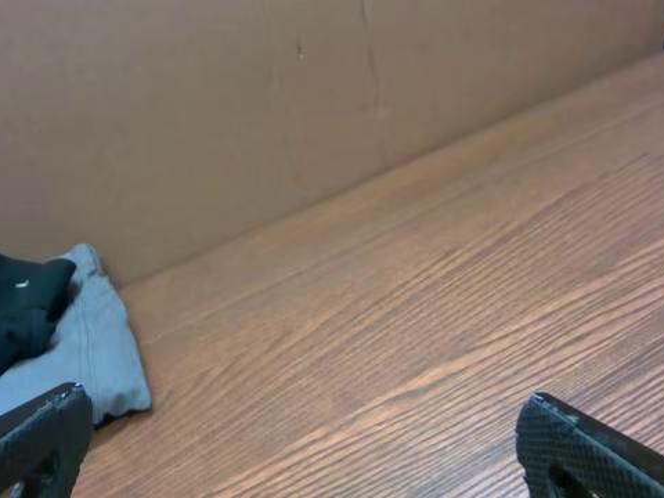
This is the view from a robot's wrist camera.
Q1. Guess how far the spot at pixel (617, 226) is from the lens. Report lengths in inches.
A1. ~16.6 inches

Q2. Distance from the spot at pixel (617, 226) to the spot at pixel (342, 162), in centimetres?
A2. ~35.8 centimetres

